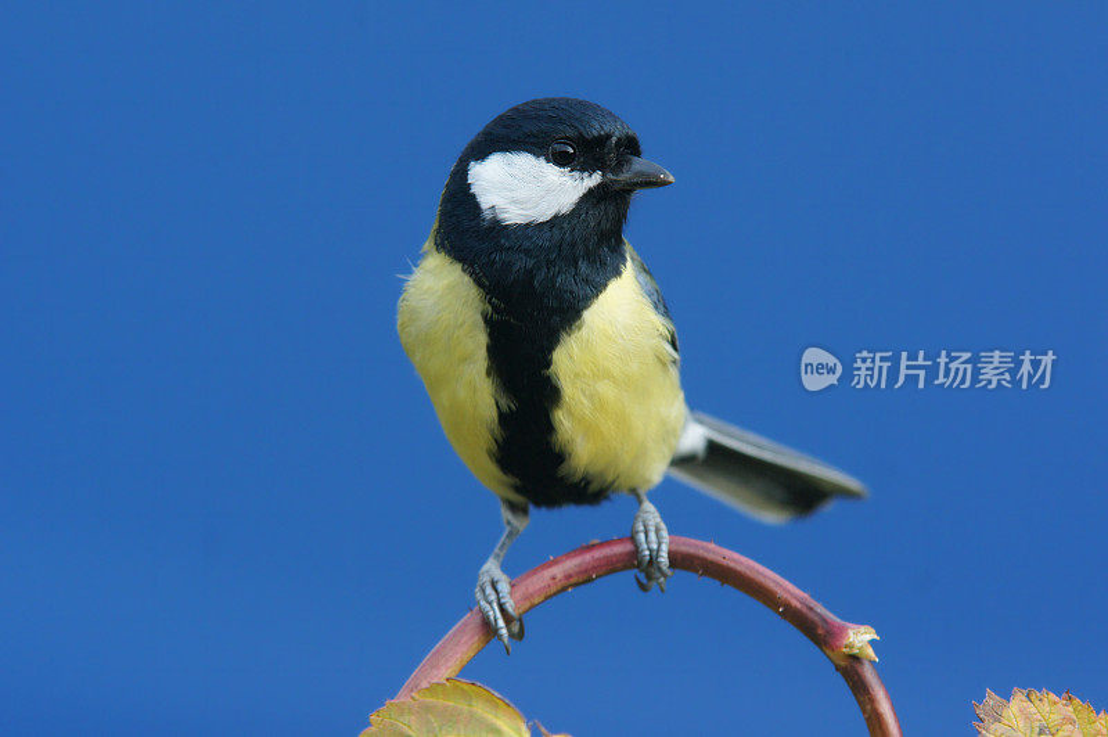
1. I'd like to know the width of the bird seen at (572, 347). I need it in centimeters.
4.5
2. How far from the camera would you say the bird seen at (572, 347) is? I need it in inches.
11.6
